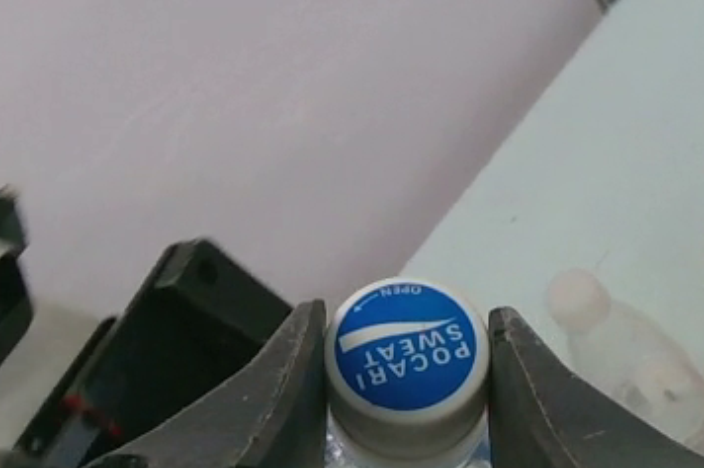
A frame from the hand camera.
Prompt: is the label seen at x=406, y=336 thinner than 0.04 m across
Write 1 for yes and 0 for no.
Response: 1

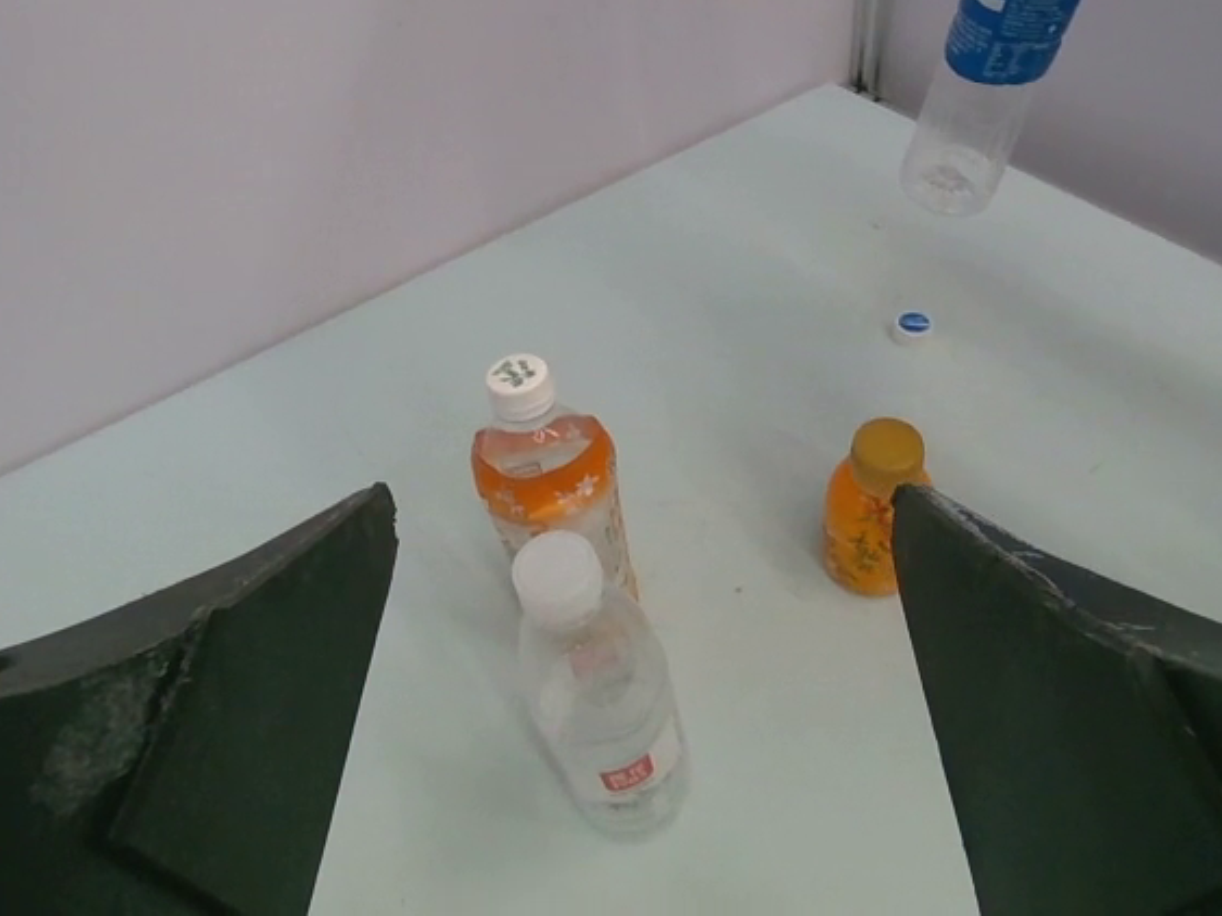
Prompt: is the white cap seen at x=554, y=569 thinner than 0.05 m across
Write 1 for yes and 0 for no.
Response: 1

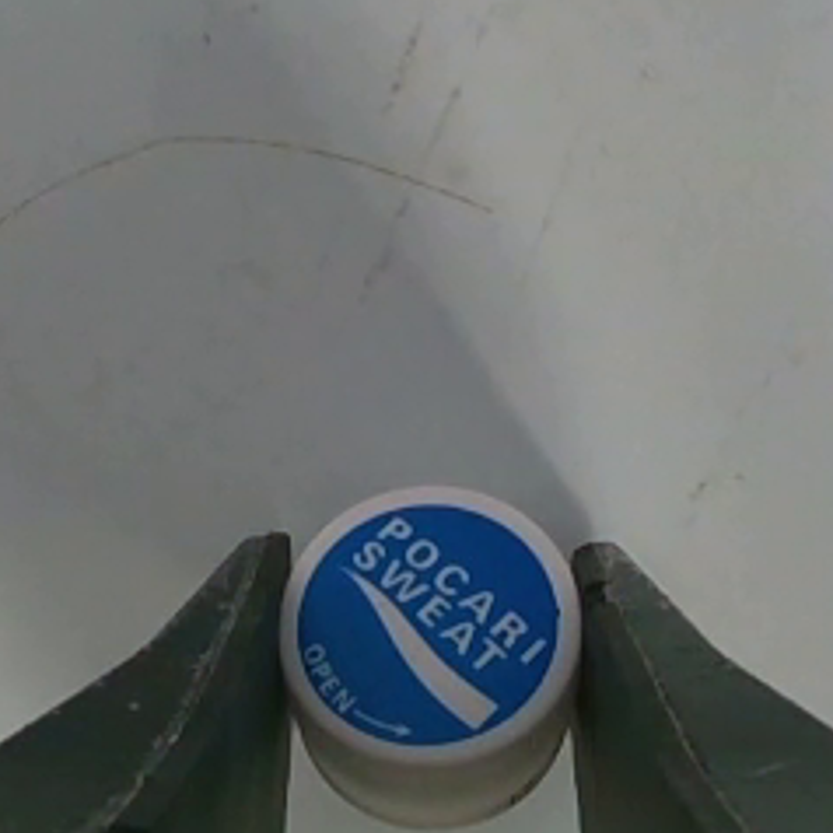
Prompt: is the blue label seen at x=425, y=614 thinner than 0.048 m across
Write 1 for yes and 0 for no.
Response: 1

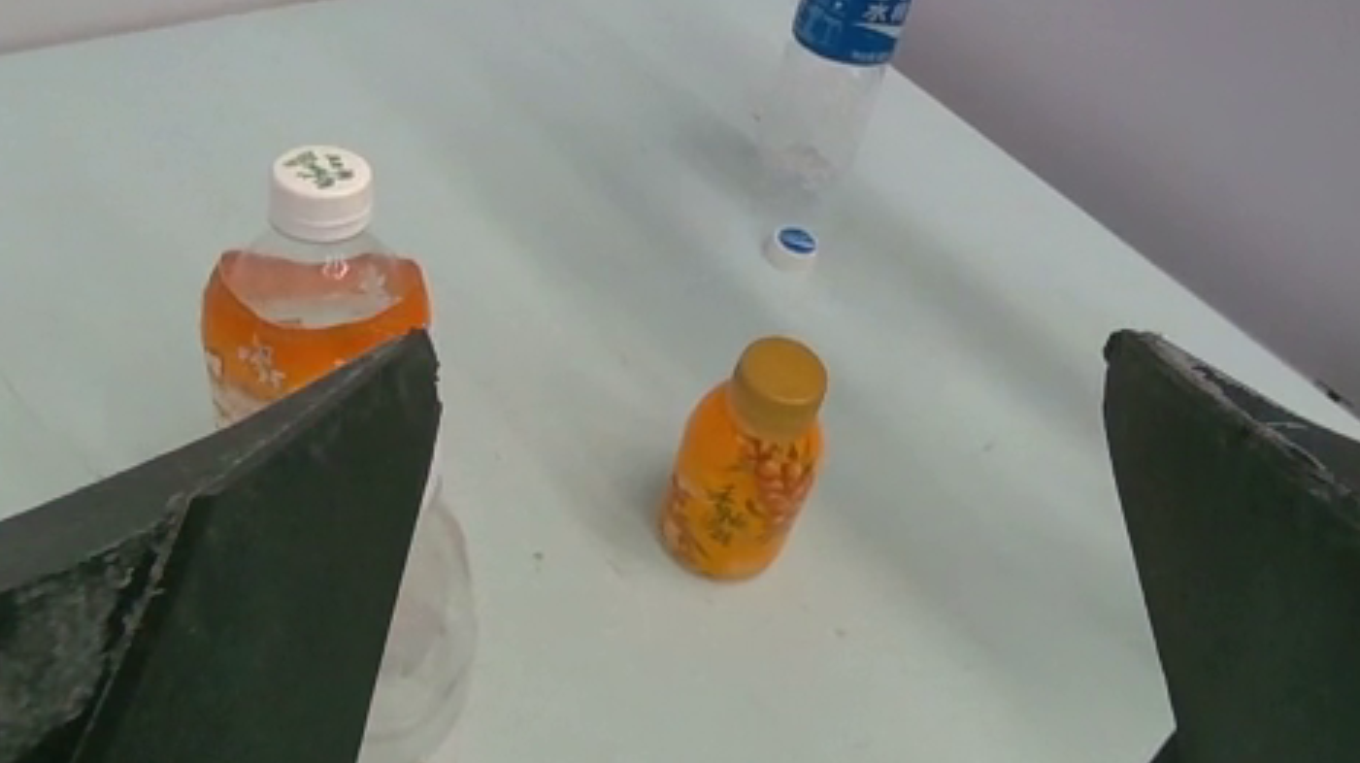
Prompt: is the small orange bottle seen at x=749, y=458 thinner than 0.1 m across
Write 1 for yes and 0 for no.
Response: 1

